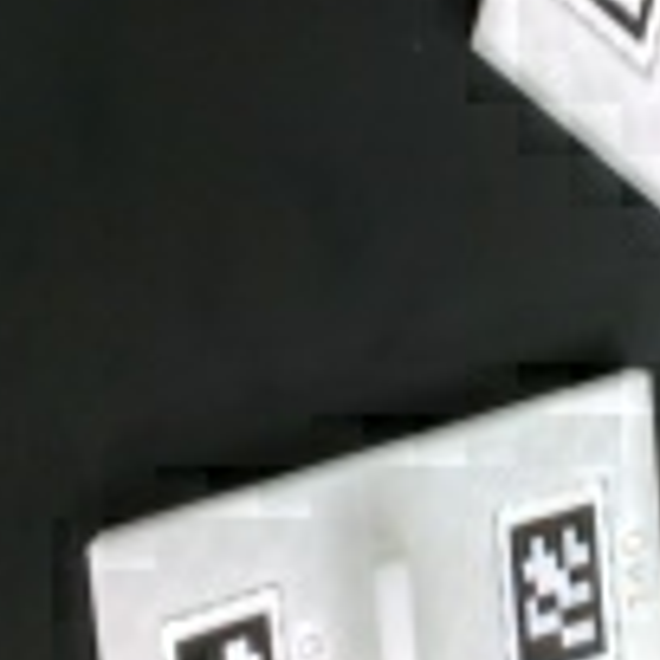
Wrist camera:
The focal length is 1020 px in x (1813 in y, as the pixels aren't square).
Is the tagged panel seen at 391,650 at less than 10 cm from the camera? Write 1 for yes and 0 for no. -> 0
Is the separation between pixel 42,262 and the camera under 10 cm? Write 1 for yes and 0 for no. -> 0
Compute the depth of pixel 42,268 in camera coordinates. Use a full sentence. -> The z-distance from the camera to pixel 42,268 is 23.8 cm.
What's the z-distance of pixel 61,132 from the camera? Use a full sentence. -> Pixel 61,132 has a depth from the camera of 23.8 cm.
